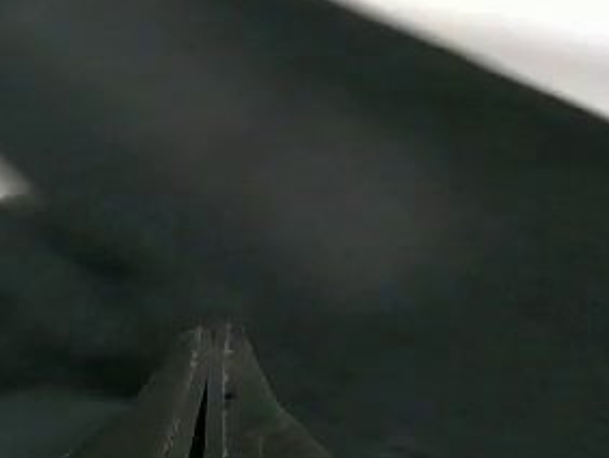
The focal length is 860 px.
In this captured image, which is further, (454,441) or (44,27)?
(44,27)

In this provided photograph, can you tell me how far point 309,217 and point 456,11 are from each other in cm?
12.7

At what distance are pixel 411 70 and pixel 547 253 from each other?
0.108 metres

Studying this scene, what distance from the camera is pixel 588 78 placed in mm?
402

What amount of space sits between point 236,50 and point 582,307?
0.204m

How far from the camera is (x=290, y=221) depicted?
0.395 meters

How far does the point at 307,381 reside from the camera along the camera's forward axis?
1.196 feet

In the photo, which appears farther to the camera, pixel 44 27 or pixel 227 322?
pixel 44 27

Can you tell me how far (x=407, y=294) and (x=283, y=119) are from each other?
0.344 ft

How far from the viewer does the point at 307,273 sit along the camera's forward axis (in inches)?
15.13

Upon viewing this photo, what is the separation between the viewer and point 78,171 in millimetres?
408

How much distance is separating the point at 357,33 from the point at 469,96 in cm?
6.5

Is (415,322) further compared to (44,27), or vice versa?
(44,27)

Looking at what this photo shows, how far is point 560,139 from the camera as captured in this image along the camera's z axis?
15.33 inches

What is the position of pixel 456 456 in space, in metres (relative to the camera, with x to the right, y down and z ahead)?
(0.061, 0.092, 0.349)

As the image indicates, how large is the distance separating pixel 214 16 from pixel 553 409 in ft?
0.814

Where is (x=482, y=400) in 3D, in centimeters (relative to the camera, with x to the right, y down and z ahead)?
(7.3, 7.1, 35.6)

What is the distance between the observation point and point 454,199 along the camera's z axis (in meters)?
0.389

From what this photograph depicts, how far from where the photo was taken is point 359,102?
41.0cm

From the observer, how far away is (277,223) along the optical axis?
0.395 metres

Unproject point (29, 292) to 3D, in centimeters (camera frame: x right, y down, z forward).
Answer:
(-12.1, 2.8, 36.9)
